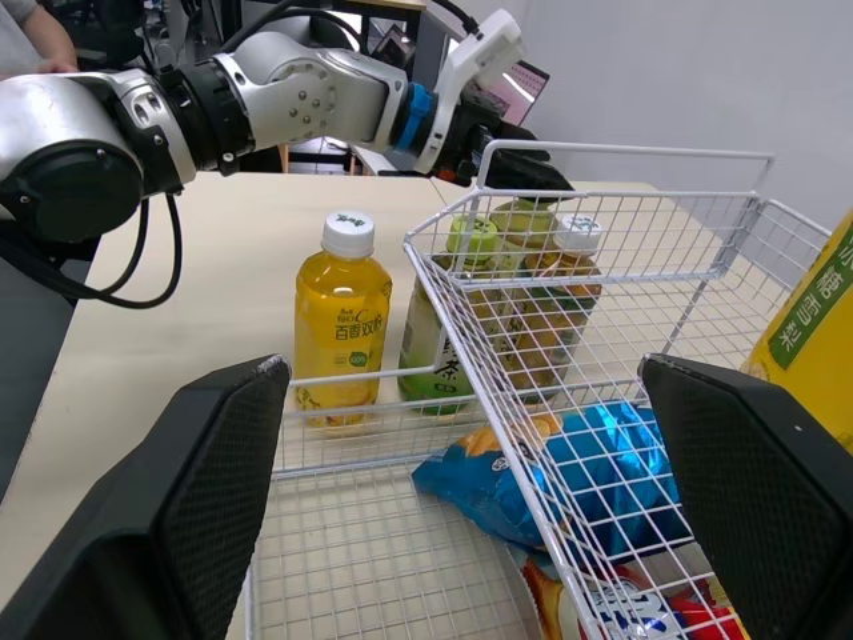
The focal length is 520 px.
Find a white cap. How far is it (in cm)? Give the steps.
Location: (348, 232)
Edge pixels: (323, 234), (373, 234)
Span in pixels = 373 - 323 = 50 px
True span ≈ 2.8 cm
Depth = focal length · true span / span in pixels = 520 · 2.8 / 50 = 29.1 cm
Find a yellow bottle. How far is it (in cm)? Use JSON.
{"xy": [341, 286], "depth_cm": 30.1}
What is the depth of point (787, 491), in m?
0.063
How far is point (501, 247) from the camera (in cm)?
31.8
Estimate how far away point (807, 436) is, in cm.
6.5
